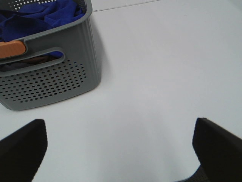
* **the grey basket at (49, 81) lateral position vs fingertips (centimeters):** 13.8 to the left
